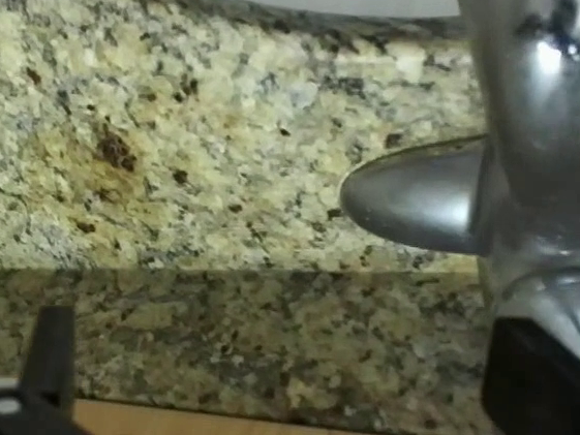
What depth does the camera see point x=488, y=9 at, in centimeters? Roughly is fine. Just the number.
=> 17
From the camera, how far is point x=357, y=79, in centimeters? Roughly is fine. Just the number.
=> 27
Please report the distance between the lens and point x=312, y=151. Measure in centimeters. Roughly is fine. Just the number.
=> 30
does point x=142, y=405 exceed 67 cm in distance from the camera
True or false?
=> False.
